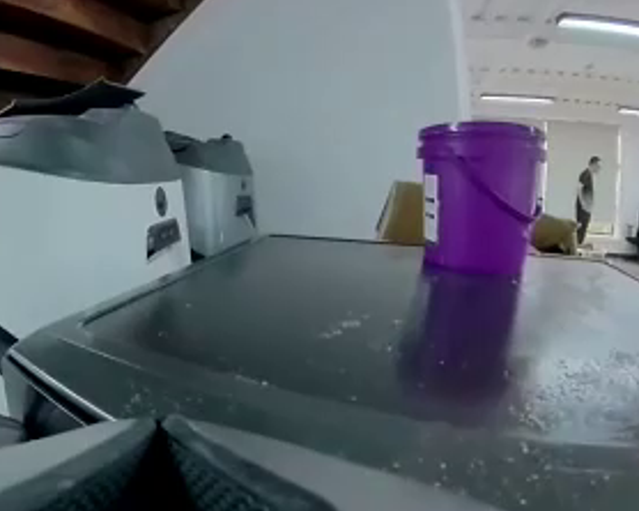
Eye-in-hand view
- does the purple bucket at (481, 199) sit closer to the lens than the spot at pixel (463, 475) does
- no
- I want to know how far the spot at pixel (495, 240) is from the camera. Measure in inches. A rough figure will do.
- It's roughly 17 inches from the lens.
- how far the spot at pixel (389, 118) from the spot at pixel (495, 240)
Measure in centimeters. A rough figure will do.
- Estimated: 111 centimeters.
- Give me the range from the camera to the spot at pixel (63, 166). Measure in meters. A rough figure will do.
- Somewhere near 0.35 meters.
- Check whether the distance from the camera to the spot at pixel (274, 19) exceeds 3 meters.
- no
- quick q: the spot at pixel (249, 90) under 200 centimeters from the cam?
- yes
